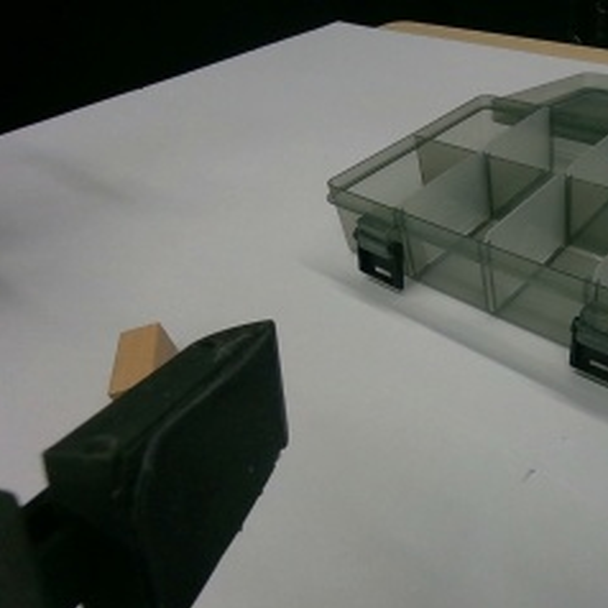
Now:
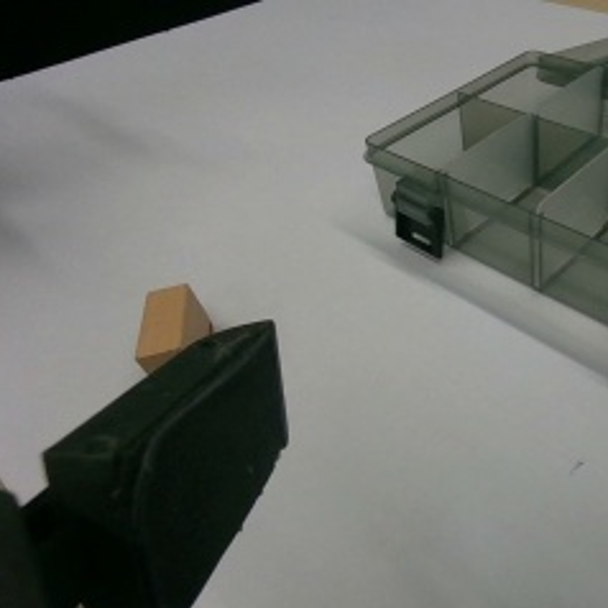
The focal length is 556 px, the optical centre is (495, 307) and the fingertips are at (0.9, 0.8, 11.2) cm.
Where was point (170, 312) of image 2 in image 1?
[142, 349]
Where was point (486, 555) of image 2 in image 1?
[448, 558]
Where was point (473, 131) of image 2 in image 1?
[430, 170]
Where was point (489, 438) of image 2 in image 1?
[447, 452]
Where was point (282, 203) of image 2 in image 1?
[251, 244]
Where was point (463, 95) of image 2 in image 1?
[420, 138]
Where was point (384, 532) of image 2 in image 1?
[354, 541]
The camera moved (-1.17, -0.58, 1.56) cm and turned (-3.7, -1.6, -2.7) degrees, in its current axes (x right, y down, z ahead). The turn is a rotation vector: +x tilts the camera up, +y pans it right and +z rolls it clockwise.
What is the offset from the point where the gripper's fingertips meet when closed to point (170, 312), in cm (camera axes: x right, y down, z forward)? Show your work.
Match in image 1: (142, 349)
Lens distortion: small
Without the rotation = (142, 349) rotated by (3.7, 1.6, 2.7) degrees = (163, 297)
Shift in y = 297 − 312 = -15 px
Pixels from centre = 297 − 307 = -10 px
Depth = (focal length × move down − pixels from centre × move ahead) / shift = (556 × (-0.58) − (-10) × 1.56) / (-15) = (-322.48 − (-15.6)) / (-15) = -306.88 / (-15) = 20.5 cm
Right of the camera = (x − centre x) × depth / focal length = (170 − 495) × 20.5 / 556 = -12.0 cm
Down from the camera = (y − centre y) × depth / focal length = (312 − 307) × 20.5 / 556 = 0.2 cm
From the fingertips = (right, down, depth) − fingertips = (-12.0, 0.2, 20.5) − (0.9, 0.8, 11.2) = (-12.9, -0.6, 9.3) cm
Between the fingers? no
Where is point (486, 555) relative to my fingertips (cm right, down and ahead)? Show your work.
Match in image 1: (448, 558)
Lens distortion: small
Without the rotation = (448, 558) rotated by (3.7, 1.6, 2.7) degrees = (454, 513)
Shift in y = 513 − 555 = -42 px
Pixels from centre = 513 − 307 = 206 px
Depth = (focal length × move down − pixels from centre × move ahead) / shift = (556 × (-0.58) − 206 × 1.56) / (-42) = (-322.48 − 321.36) / (-42) = -643.84 / (-42) = 15.3 cm
Right of the camera = (x − centre x) × depth / focal length = (486 − 495) × 15.3 / 556 = -0.2 cm
Down from the camera = (y − centre y) × depth / focal length = (555 − 307) × 15.3 / 556 = 6.8 cm
From the fingertips = (right, down, depth) − fingertips = (-0.2, 6.8, 15.3) − (0.9, 0.8, 11.2) = (-1.1, 6.0, 4.1) cm
Between the fingers? no
